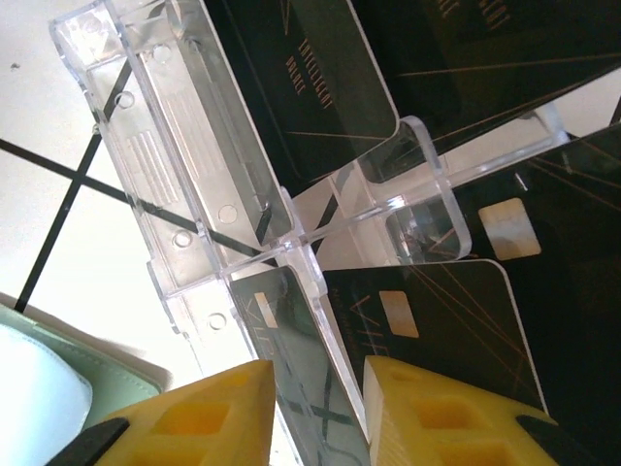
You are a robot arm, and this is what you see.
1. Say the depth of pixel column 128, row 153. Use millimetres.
156 mm
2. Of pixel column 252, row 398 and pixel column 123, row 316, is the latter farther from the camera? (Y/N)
Y
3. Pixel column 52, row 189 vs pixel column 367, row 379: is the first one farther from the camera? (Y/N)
Y
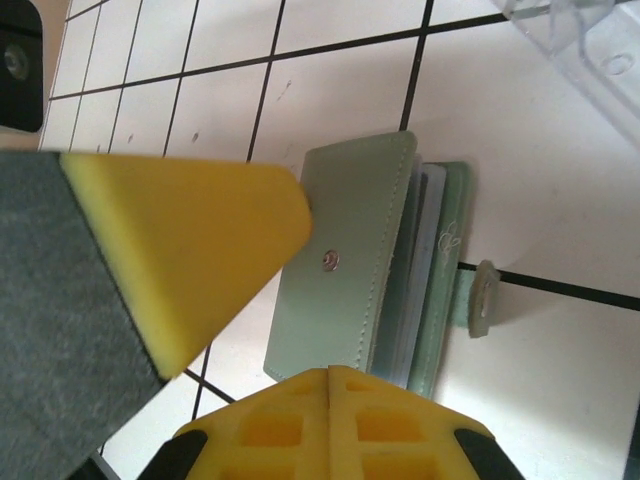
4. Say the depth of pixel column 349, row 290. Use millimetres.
145 mm
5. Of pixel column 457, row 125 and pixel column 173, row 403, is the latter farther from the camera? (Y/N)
Y
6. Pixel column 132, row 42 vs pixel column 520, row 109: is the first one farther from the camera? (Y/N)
Y
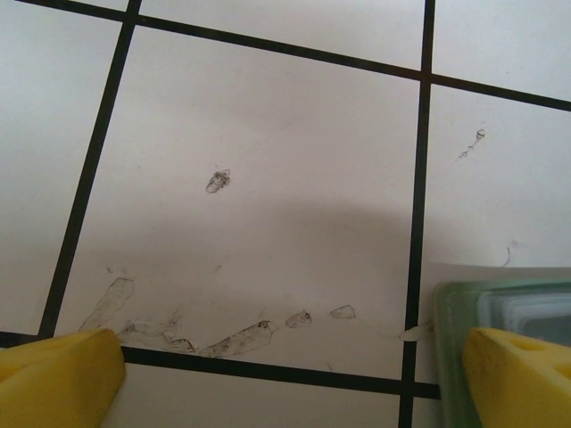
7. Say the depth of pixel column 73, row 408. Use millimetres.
78 mm
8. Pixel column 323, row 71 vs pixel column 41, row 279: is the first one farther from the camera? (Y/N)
Y
